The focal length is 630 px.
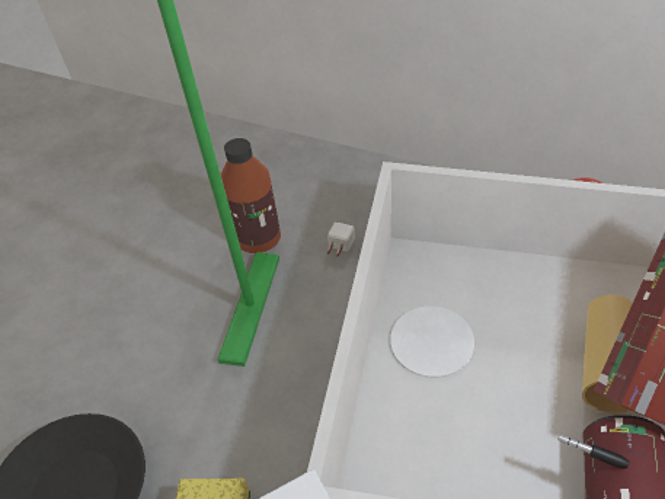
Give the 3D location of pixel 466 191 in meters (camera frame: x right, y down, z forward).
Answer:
(0.157, -0.068, 0.732)

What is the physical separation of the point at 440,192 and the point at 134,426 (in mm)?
425

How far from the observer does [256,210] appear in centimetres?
76.7

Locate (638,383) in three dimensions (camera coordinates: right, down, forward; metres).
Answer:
(0.264, 0.115, 0.525)

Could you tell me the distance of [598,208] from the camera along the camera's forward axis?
70.8 cm

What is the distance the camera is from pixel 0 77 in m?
1.130

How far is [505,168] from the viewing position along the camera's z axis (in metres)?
1.094

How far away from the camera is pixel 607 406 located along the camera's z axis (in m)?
0.636

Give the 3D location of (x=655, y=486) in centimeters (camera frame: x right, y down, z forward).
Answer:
(27.3, 20.1, 51.1)

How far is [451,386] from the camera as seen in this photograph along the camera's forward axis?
2.196ft

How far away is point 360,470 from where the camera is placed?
0.615 meters

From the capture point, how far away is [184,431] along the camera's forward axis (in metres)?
0.661

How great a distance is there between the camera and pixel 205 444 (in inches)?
25.58
